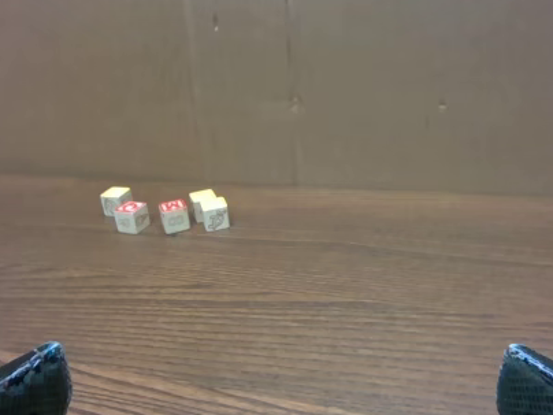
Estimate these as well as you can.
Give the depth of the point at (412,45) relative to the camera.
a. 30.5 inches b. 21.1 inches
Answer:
b.
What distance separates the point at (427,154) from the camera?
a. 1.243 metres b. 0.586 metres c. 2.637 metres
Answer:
b.
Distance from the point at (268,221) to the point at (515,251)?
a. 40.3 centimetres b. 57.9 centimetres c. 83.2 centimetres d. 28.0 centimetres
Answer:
d.
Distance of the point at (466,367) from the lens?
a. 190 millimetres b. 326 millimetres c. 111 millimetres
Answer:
b.
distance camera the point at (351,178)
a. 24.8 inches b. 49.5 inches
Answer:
a.
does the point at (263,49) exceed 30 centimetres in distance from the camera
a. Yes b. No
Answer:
a.
